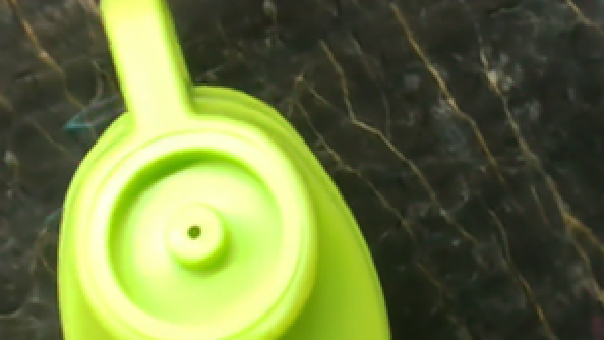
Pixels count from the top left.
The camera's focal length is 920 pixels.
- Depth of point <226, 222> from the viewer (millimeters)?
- 304 millimeters.
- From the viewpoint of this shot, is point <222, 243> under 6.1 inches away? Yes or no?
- No.
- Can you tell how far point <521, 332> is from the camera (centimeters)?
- 48.6 centimeters.
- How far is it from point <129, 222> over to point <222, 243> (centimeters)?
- 3.3 centimeters.
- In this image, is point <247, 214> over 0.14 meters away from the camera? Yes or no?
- Yes.
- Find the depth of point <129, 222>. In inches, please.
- 12.1 inches.
